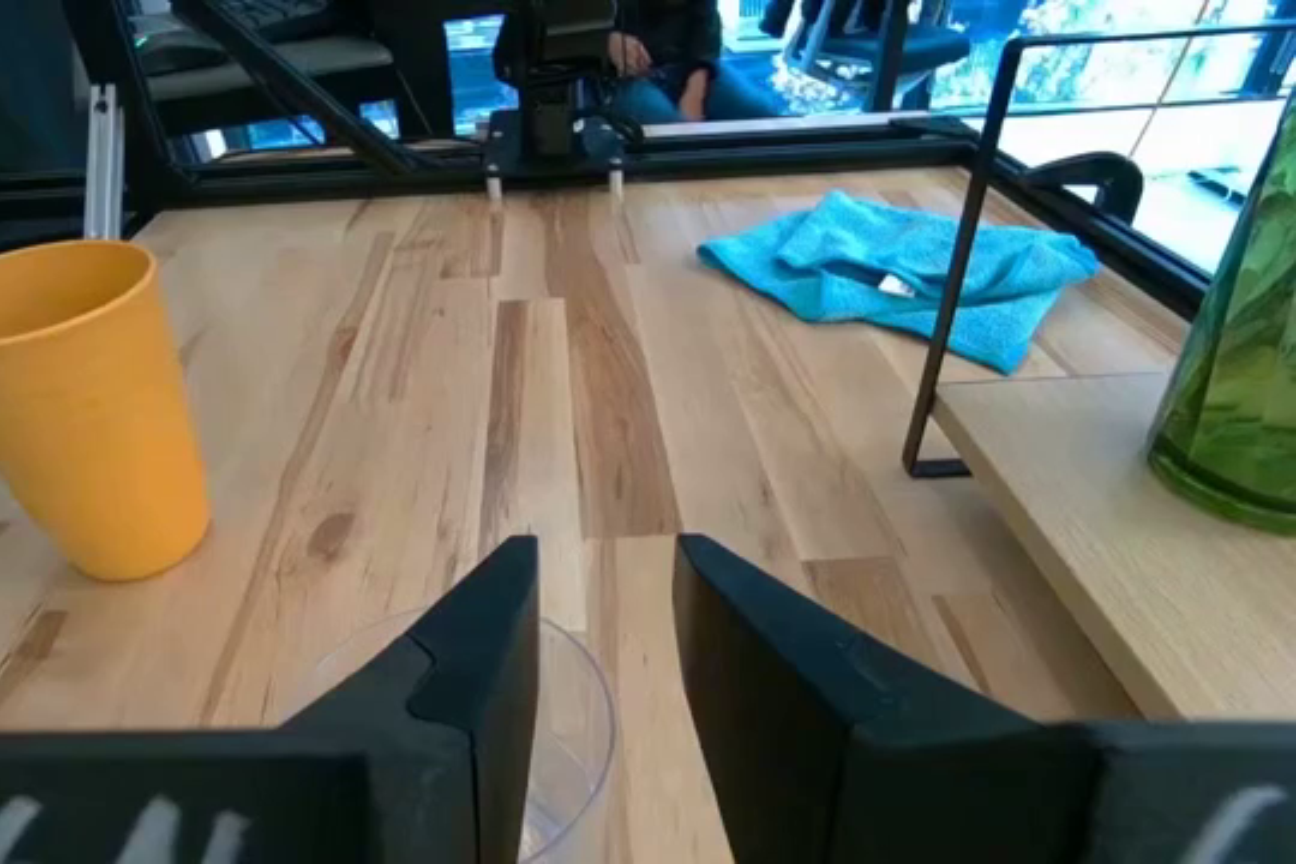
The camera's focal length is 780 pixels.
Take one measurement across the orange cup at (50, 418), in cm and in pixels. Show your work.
Physical span ~ 13.1 cm
Edge pixels: (11, 252), (87, 572)
Span in the image = sqrt((87 - 11)**2 + (572 - 252)**2) = 329 px
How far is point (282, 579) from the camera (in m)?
0.325
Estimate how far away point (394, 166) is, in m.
0.713
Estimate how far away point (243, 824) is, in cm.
3.5
